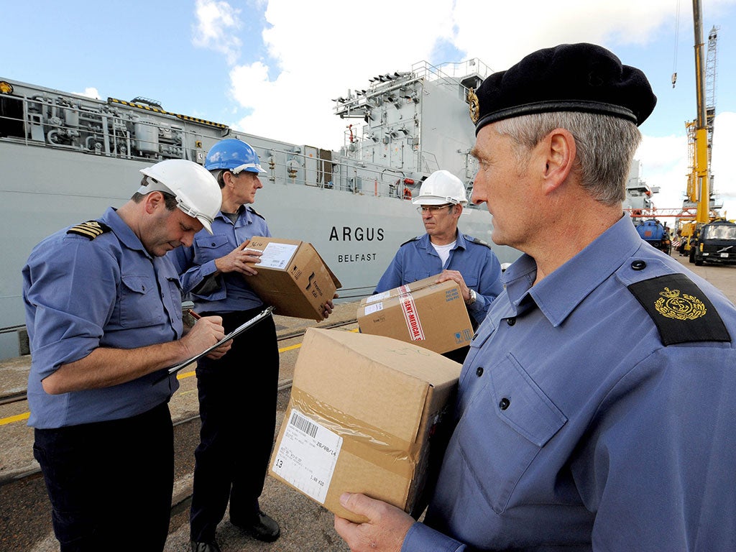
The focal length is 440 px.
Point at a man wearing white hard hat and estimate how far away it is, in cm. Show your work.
Position in the image: (446, 249)
Endpoints: (422, 182), (463, 356)
Apparent size = sqrt((463 - 422)^2 + (356 - 182)^2) = 179 px
True size ≈ 69.8 cm
Distance = focal length * true size / apparent size = 440 * 69.8 / 179 = 171.6 cm
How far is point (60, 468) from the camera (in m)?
0.95
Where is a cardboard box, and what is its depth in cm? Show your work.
Position in the image: (365, 420)
Endpoints: (306, 494), (421, 347)
Apparent size = sqrt((421 - 306)^2 + (494 - 347)^2) = 187 px
True size ≈ 30.7 cm
Distance = focal length * true size / apparent size = 440 * 30.7 / 187 = 72.2 cm
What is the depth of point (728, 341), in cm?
52.2
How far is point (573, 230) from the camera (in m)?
0.68
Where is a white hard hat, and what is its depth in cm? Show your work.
Position in the image: (186, 187)
Endpoints: (146, 167), (219, 209)
Apparent size = sqrt((219 - 146)^2 + (209 - 167)^2) = 84 px
True size ≈ 21.6 cm
Distance = focal length * true size / apparent size = 440 * 21.6 / 84 = 113.1 cm
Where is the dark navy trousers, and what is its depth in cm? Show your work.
Position in the image: (234, 426)
Endpoints: (210, 541), (254, 309)
Apparent size = sqrt((254 - 210)^2 + (541 - 309)^2) = 236 px
True size ≈ 77.7 cm
Distance = focal length * true size / apparent size = 440 * 77.7 / 236 = 144.9 cm
